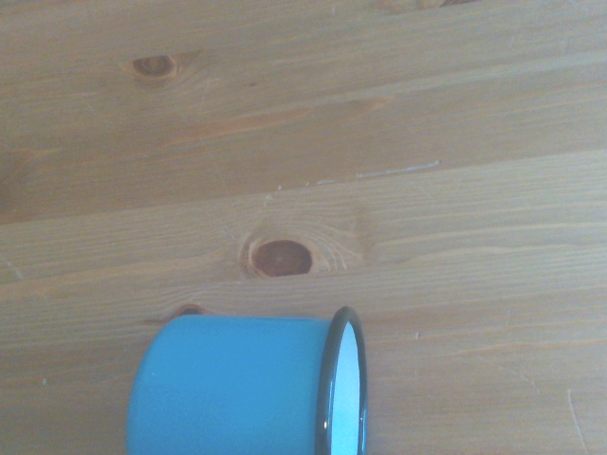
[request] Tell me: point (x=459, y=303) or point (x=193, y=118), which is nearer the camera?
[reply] point (x=459, y=303)
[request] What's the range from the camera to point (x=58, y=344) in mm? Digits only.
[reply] 346
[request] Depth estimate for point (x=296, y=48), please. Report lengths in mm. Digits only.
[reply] 381
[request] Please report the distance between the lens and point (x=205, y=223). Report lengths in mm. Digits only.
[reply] 354
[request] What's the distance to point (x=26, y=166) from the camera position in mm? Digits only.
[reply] 384
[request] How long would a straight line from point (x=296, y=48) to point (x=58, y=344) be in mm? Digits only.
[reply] 239
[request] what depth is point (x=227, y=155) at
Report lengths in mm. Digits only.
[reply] 365
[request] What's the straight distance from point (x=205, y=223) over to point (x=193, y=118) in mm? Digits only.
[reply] 74
